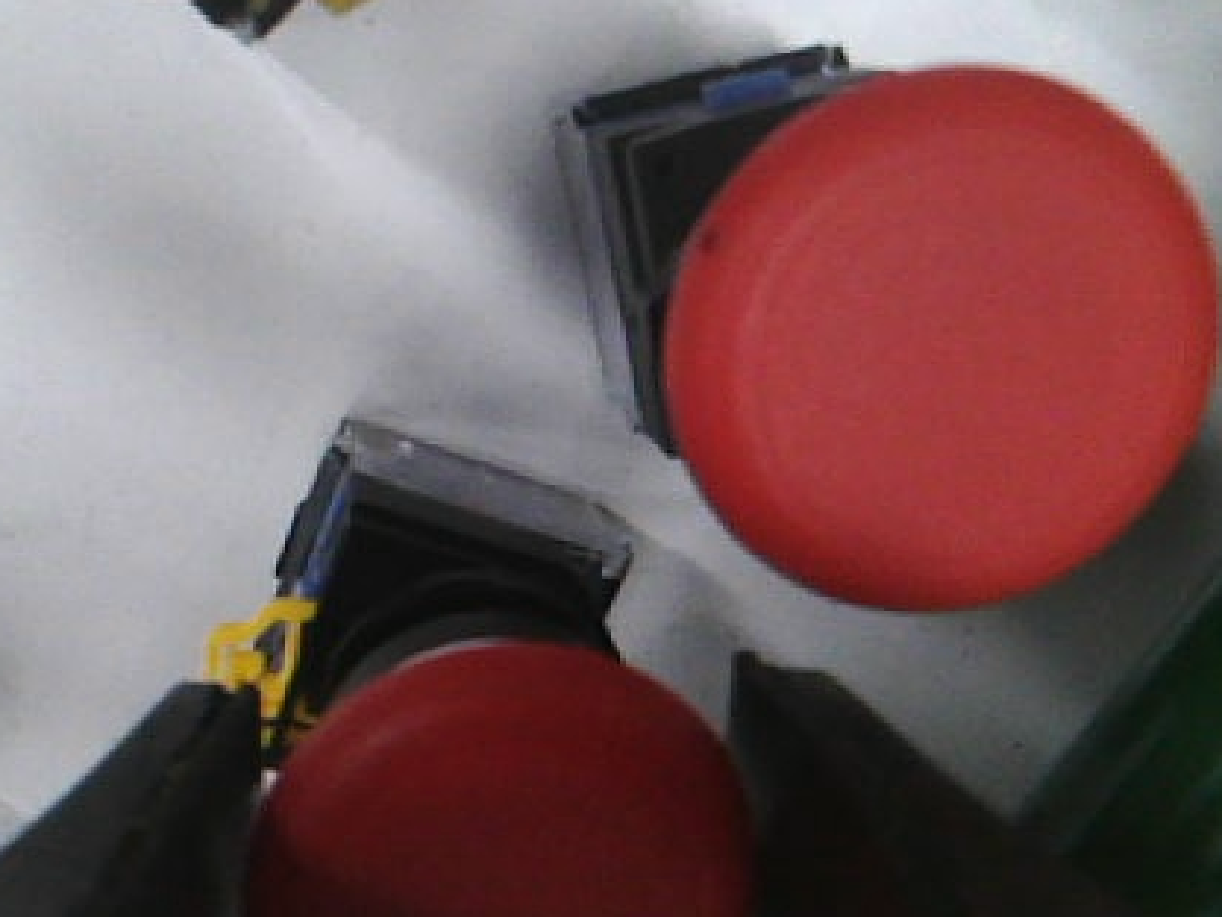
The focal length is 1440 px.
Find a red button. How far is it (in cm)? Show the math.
Pixel: (944, 315)
Edge pixels: (668, 337), (1217, 337)
Size in the image = 1217 - 668 = 549 px
Real size ≈ 3.8 cm
Distance from the camera = focal length * real size / size in the image = 1440 * 3.8 / 549 = 10.0 cm
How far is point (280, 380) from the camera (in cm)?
17.2
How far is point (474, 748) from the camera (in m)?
0.10
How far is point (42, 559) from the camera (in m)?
0.17
